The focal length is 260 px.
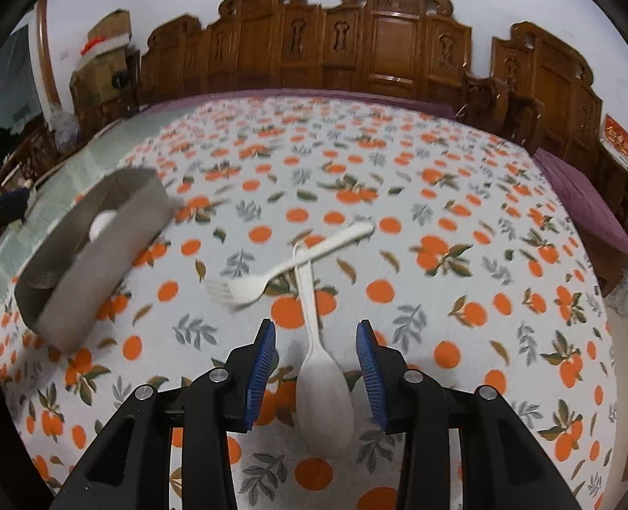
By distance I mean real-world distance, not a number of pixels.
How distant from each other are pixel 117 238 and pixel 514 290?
0.36 metres

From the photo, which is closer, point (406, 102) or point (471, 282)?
point (471, 282)

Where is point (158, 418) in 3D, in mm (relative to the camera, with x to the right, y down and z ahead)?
(-49, 50, 56)

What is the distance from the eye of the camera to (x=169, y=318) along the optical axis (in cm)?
17.1

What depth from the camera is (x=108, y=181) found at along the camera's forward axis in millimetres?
242

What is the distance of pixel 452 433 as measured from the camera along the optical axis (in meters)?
0.11

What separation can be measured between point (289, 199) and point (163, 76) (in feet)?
6.02

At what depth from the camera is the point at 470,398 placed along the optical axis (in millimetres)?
66

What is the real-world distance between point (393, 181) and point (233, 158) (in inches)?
8.58

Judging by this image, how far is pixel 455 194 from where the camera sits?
0.875 ft

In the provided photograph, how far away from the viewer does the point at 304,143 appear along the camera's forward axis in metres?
0.35

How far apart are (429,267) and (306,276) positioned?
101 mm

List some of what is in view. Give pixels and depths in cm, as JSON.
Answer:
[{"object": "white plastic fork", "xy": [248, 288], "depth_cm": 18.6}, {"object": "white plastic spoon", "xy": [321, 383], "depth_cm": 13.0}, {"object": "tray", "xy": [105, 250], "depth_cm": 17.2}]

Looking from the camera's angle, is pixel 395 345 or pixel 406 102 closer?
pixel 395 345

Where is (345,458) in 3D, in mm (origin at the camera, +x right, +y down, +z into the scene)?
(18, 114, 109)

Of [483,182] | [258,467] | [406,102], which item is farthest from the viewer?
[406,102]

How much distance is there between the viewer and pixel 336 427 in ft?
0.38

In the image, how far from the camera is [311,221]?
0.769ft
